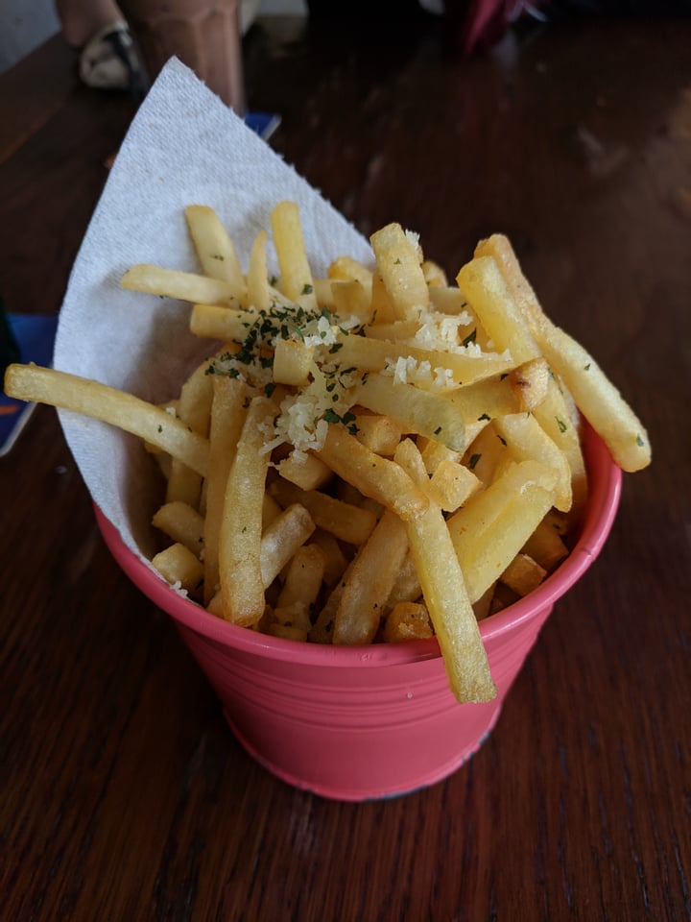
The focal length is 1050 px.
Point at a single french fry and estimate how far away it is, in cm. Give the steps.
Location: (446, 594)
Opposite edges: (404, 441), (477, 700)
Apparent size = sqrt((477 - 404)^2 + (700 - 441)^2) = 269 px
Physical size: about 5.1 cm
Distance = focal length * physical size / apparent size = 1050 * 5.1 / 269 = 19.9 cm
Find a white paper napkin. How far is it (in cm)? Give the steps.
Location: (157, 231)
Opposite edges: (92, 497), (223, 105)
Apparent size = sqrt((223 - 92)^2 + (497 - 105)^2) = 413 px
Physical size: about 10.4 cm
Distance = focal length * physical size / apparent size = 1050 * 10.4 / 413 = 26.4 cm
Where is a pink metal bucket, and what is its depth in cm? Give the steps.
Location: (372, 684)
Opposite edges: (226, 718), (595, 557)
Apparent size = sqrt((595 - 226)^2 + (718 - 557)^2) = 403 px
Physical size: about 8.7 cm
Distance = focal length * physical size / apparent size = 1050 * 8.7 / 403 = 22.7 cm
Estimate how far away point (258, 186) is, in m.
0.287
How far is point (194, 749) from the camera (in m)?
0.259
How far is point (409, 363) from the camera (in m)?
0.209
